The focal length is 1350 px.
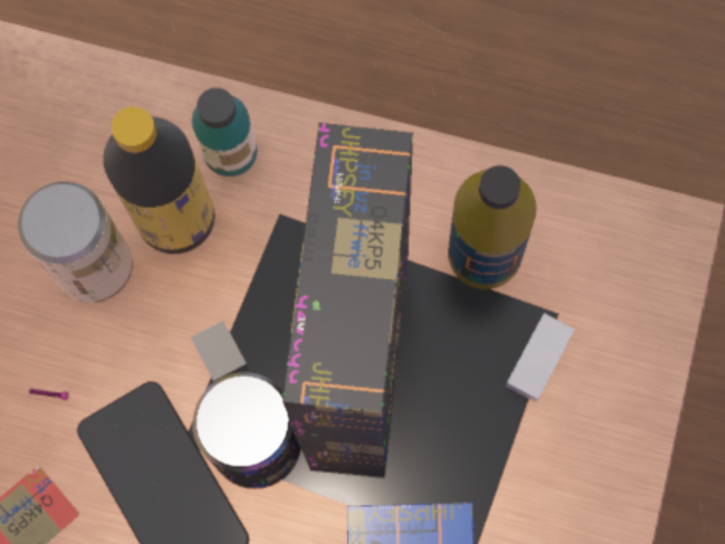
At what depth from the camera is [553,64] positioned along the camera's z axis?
73.01 inches

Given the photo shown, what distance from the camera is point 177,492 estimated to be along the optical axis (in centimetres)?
108.9

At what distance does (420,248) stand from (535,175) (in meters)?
0.120

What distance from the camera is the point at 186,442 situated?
1101mm

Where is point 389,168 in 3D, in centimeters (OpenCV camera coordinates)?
(1.7, -6.6, 85.8)

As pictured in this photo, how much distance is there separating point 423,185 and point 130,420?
1.037 ft

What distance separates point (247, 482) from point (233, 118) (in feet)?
0.949

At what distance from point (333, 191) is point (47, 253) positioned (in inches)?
11.09

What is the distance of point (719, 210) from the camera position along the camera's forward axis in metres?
1.156

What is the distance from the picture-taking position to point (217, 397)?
3.298ft

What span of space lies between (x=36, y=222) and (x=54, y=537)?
0.255 meters

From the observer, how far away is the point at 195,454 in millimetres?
1098

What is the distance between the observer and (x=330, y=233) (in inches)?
33.34

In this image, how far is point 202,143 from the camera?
3.655ft

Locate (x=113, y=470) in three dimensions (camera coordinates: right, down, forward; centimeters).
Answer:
(-20.0, 15.9, 109.6)

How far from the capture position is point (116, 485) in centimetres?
109.2

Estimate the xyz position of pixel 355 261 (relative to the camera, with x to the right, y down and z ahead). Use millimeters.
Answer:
(-4, -7, 841)
